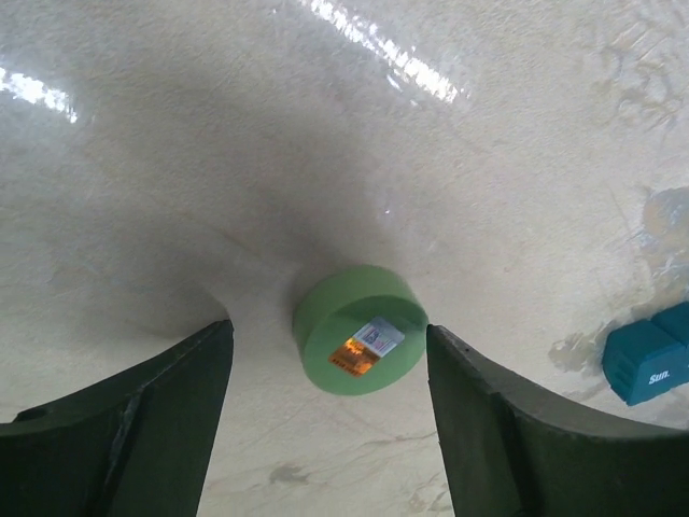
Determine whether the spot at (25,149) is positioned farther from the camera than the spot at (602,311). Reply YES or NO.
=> NO
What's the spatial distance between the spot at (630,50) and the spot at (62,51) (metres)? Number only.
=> 0.169
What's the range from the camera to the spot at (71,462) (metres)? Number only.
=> 0.061
